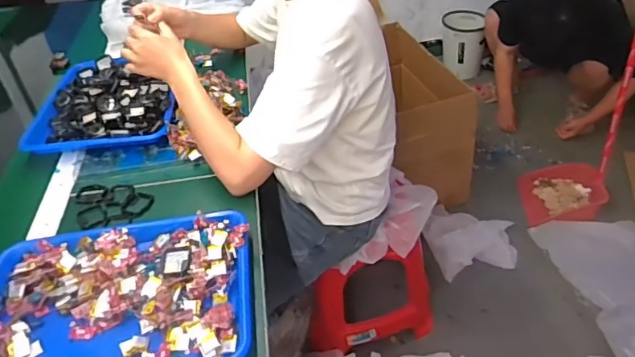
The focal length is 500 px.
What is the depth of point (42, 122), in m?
0.968
